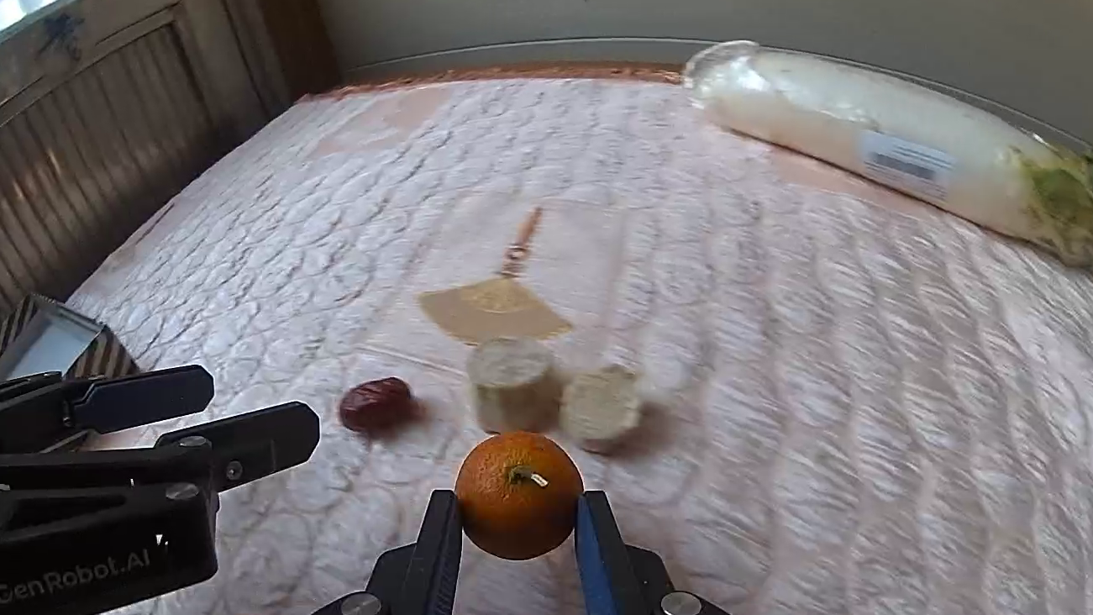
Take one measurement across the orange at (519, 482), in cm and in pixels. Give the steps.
Physical size: about 3.1 cm
Endpoints: (502, 557), (531, 433)
Apparent size = sqrt((531 - 502)^2 + (557 - 433)^2) = 127 px
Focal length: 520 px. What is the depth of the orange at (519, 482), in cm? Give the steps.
Distance from the camera = focal length * physical size / apparent size = 520 * 3.1 / 127 = 12.7 cm
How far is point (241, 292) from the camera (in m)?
0.276
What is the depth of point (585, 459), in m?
0.168
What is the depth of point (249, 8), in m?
0.540
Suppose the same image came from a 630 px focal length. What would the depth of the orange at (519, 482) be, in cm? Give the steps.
Distance from the camera = focal length * physical size / apparent size = 630 * 3.1 / 127 = 15.4 cm
